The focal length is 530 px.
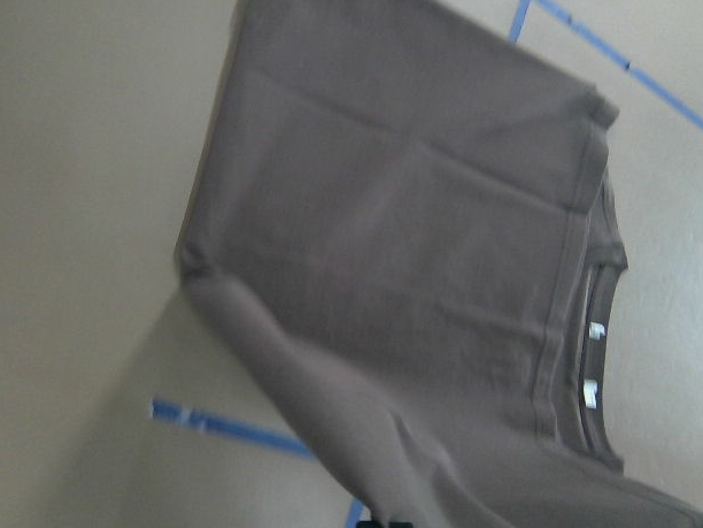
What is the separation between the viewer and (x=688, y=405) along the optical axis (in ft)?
1.72

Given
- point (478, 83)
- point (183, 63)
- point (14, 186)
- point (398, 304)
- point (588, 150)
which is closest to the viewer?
point (14, 186)

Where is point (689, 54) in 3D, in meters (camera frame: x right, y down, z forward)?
(0.336, -0.208, 0.532)

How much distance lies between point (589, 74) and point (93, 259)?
43.2 cm

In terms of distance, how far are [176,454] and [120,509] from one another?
4.3 cm

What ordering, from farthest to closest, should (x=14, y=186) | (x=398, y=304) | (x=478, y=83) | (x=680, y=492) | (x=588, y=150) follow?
(x=680, y=492) > (x=588, y=150) > (x=478, y=83) > (x=398, y=304) > (x=14, y=186)

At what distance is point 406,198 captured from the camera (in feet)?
1.31

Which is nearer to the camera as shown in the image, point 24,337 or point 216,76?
point 24,337

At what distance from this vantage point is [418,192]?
15.93 inches

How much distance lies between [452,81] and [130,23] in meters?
0.23

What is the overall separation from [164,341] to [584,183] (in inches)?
14.53

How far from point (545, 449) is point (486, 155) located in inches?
9.63

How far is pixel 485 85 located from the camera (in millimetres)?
430

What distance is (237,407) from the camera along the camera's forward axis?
0.35m

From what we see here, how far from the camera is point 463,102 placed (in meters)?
0.42

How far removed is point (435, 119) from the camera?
16.21 inches

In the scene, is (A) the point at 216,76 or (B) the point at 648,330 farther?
(B) the point at 648,330

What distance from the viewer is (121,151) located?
1.061 ft

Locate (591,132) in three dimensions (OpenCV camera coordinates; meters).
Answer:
(0.212, -0.116, 0.475)

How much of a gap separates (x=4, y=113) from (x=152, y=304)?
0.14 metres

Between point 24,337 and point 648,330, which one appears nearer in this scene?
point 24,337

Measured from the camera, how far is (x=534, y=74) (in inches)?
17.74

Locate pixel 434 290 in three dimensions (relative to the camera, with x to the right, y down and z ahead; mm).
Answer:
(64, 20, 408)
